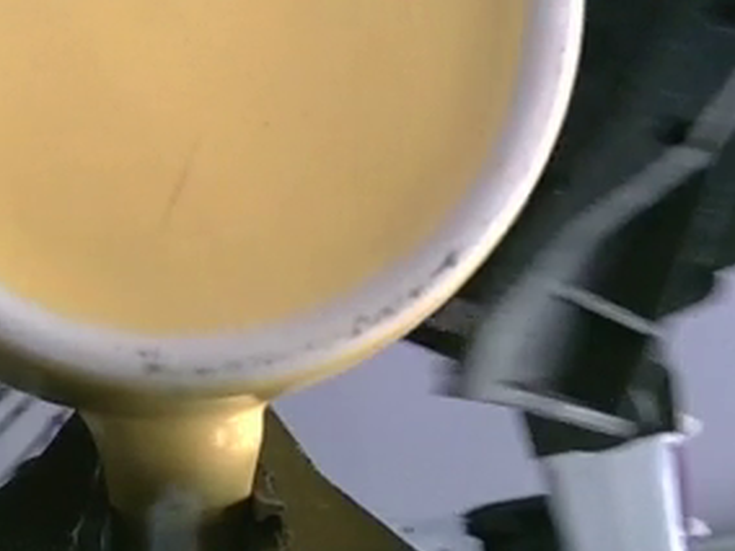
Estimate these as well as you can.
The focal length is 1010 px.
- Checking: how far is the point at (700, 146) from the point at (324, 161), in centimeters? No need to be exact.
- I'd say 16 centimeters.
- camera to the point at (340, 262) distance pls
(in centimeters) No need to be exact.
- 8 centimeters.
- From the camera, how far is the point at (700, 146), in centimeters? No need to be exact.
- I'd estimate 22 centimeters.
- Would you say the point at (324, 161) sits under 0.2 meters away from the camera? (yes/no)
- yes
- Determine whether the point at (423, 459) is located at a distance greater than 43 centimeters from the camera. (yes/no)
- yes
